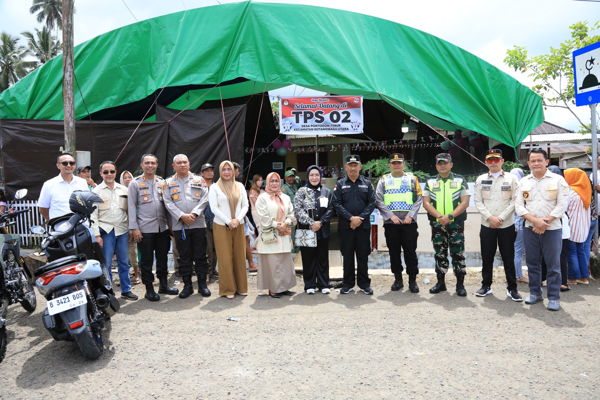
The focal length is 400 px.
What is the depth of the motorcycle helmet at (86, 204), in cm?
395.1
